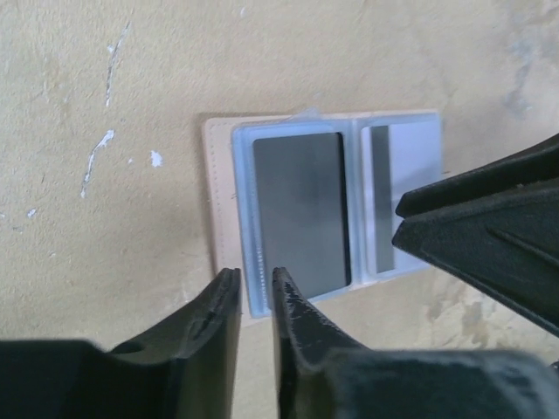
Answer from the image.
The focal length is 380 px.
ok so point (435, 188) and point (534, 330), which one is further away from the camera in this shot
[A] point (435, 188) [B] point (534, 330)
[B]
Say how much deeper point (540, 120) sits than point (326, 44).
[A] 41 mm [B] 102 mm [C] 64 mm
[B]
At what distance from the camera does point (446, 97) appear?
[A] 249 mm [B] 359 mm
[A]
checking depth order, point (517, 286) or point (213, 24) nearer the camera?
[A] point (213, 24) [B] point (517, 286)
[B]
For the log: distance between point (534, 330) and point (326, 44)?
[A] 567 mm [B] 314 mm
[B]
